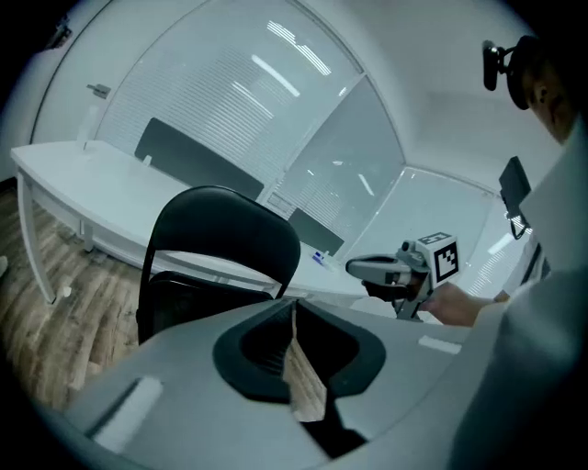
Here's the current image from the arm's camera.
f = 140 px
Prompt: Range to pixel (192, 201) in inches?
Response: about 10 inches

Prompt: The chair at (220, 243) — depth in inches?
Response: about 13 inches

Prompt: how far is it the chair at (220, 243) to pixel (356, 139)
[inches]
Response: about 53 inches

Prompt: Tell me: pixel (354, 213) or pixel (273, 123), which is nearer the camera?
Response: pixel (273, 123)

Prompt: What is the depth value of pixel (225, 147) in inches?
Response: about 27 inches

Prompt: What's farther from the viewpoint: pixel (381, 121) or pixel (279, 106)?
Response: pixel (381, 121)

